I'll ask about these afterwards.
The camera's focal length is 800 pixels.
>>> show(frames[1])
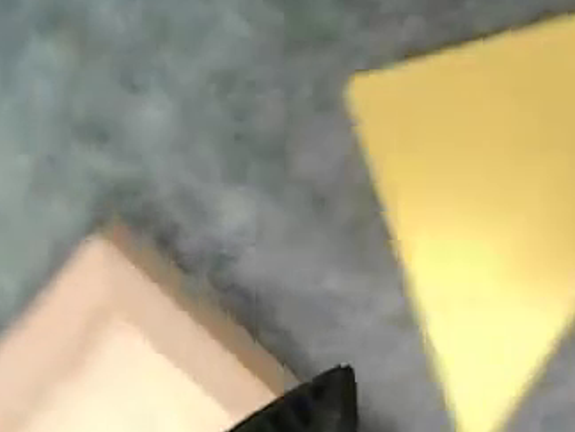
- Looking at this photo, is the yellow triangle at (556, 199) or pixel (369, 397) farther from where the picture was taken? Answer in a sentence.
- Pixel (369, 397) is farther.
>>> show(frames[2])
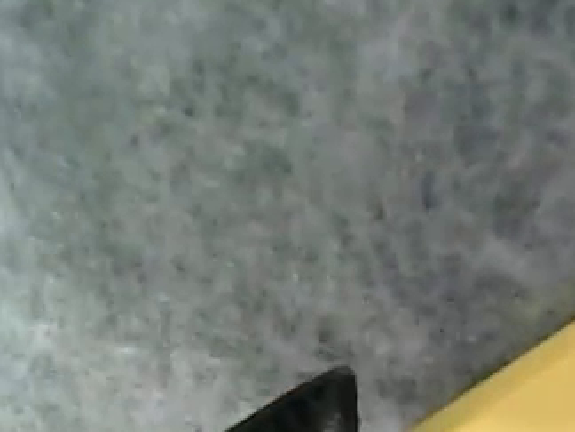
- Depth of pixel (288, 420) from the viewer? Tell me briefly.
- Depth: 106 mm.
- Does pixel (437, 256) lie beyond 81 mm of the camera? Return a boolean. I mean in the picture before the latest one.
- true
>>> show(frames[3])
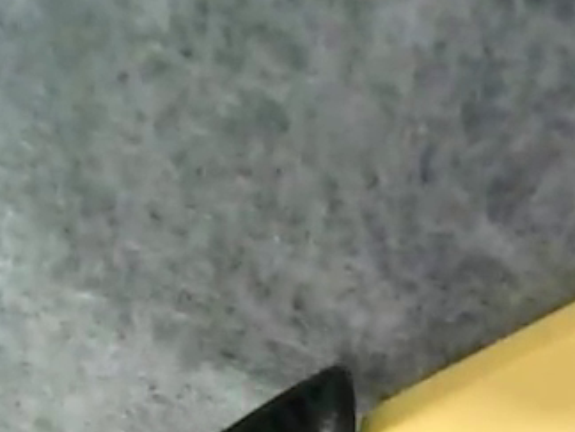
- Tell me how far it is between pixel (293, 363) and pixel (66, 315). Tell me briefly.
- ~35 mm
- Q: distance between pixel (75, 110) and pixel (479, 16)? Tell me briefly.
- About 55 mm.
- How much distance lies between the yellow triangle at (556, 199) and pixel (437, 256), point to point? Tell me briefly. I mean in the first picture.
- Approximately 21 mm.
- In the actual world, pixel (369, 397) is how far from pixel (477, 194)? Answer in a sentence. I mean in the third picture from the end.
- That's roughly 48 mm.
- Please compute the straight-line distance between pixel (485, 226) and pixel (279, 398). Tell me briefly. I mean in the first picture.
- approx 42 mm
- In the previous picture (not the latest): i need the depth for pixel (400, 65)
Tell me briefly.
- Somewhere near 98 mm.
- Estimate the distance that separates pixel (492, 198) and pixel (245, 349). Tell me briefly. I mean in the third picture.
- Approximately 43 mm.
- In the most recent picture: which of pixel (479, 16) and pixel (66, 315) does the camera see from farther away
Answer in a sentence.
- I'd go with pixel (66, 315).
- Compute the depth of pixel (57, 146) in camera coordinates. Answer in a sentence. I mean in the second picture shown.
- I'd say 119 mm.
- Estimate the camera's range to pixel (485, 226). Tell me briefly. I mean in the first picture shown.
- 124 mm, roughly.
